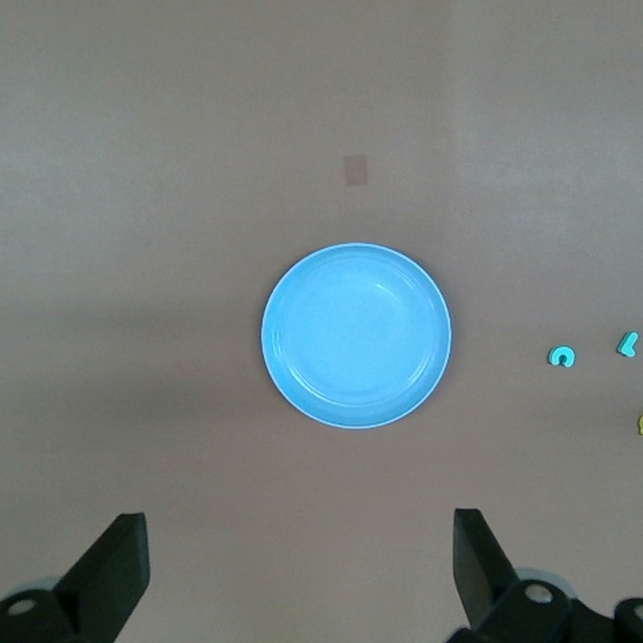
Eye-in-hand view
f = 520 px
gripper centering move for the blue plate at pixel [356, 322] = 3 cm to the right / 3 cm up
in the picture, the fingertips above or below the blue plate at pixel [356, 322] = below
